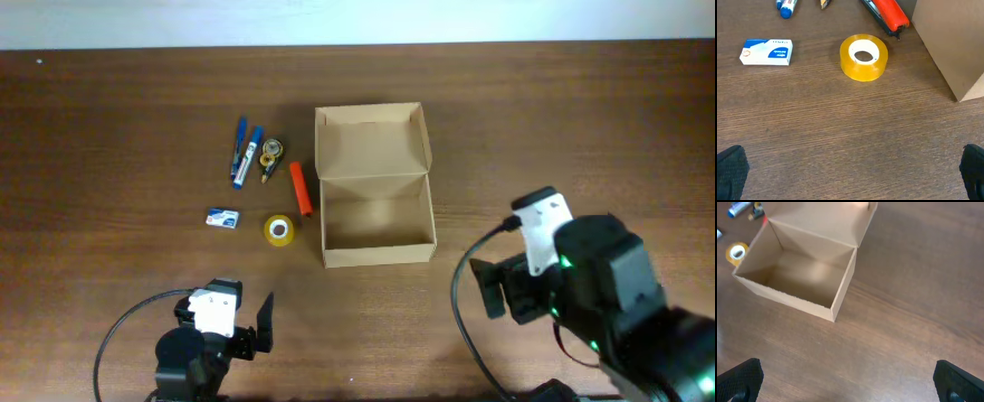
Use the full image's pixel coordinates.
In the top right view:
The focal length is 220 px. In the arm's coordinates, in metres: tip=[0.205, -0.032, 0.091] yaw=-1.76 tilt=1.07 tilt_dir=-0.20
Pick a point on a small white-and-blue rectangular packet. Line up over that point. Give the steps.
Small white-and-blue rectangular packet: at (766, 51)
Where the gripper would land: (851, 192)
Gap right in the image ≈ -0.097 m
Gap up in the image ≈ 0.136 m
Image right, in the arm's axes = (cos(yaw), sin(yaw)) = (cos(-1.76), sin(-1.76)) = (-0.188, -0.982)
Image up, in the arm's axes = (-sin(yaw), cos(yaw)) = (0.982, -0.188)
Move = gap right × image right + gap up × image up = -0.097 × (-0.188, -0.982) + 0.136 × (0.982, -0.188) = (0.152, 0.070) m
Target = tip + move = (0.205, -0.032) + (0.152, 0.070) = (0.357, 0.038) m
Length of the move = √(0.152² + 0.070²) = 0.167 m
Lined up before moving (within 0.02 m)? 0.167 ≥ 0.02, so no
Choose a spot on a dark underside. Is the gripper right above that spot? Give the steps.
Dark underside: at (875, 13)
Where the gripper would land: (851, 192)
Gap right in the image ≈ 0.027 m
Gap up in the image ≈ 0.216 m
Image right, in the arm's axes = (cos(yaw), sin(yaw)) = (cos(-1.76), sin(-1.76)) = (-0.188, -0.982)
Image up, in the arm's axes = (-sin(yaw), cos(yaw)) = (0.982, -0.188)
Move = gap right × image right + gap up × image up = 0.027 × (-0.188, -0.982) + 0.216 × (0.982, -0.188) = (0.207, -0.067) m
Target = tip + move = (0.205, -0.032) + (0.207, -0.067) = (0.412, -0.099) m
Length of the move = √(0.207² + (-0.067)²) = 0.218 m
Lined up (within 0.02 m)? 0.218 ≥ 0.02, so no
